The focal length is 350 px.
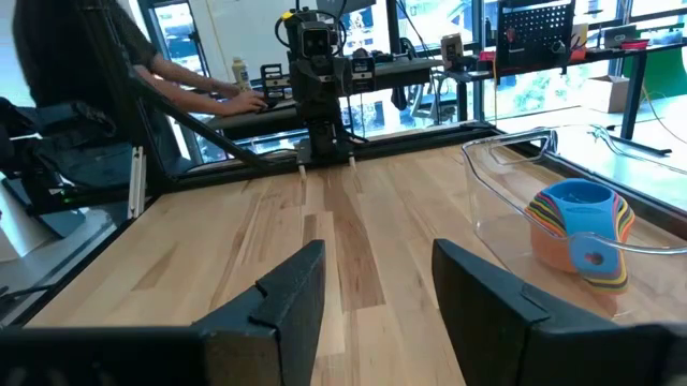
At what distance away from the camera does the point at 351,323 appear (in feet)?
1.066

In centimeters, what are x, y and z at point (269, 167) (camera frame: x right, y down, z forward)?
(-17.1, -5.7, 75.4)

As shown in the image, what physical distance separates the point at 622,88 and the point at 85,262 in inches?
192.71

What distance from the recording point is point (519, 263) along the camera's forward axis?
0.370m

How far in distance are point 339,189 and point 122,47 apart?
18.73 inches

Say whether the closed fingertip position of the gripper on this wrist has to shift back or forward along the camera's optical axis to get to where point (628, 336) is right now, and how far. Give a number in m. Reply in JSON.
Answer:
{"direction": "back", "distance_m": 0.068}

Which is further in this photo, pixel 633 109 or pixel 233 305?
pixel 633 109

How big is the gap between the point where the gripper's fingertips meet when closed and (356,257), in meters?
0.319

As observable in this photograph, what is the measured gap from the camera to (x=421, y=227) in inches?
18.30

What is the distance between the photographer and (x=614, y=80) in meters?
3.892

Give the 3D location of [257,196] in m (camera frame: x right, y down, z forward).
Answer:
(-0.174, 0.005, 0.661)

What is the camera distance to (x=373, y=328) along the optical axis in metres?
0.316

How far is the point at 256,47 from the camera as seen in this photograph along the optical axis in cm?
334.4

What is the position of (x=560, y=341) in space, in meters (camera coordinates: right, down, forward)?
(0.032, 0.022, 0.052)

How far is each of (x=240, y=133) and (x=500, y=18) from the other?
1938mm

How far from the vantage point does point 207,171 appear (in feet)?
2.589

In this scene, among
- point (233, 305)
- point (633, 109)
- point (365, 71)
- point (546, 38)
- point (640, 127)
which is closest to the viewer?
point (233, 305)

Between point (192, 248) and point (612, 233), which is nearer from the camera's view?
point (612, 233)

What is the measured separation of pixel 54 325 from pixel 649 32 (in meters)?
3.766

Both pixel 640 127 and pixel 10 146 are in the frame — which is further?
pixel 640 127

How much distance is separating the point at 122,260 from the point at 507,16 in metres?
2.481

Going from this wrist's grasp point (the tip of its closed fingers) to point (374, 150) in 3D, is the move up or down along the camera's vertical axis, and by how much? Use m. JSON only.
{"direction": "up", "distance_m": 0.115}

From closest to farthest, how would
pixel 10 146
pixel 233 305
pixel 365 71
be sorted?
pixel 233 305 → pixel 365 71 → pixel 10 146

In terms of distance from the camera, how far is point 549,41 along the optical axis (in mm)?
2288

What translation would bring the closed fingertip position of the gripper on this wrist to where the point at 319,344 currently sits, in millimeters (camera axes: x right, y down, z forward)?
(-37, 115, 198)

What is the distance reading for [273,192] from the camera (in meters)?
0.666

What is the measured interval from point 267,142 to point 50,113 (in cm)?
55.6
